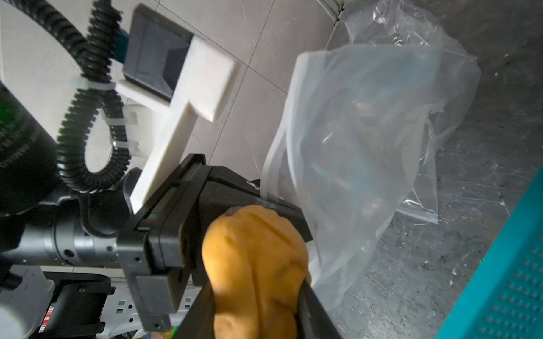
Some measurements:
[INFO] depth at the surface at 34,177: 9.9 cm
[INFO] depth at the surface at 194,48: 8.3 cm
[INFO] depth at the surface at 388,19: 37.1 cm
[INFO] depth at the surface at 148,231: 8.6 cm
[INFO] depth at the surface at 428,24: 33.2 cm
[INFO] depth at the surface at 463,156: 28.8 cm
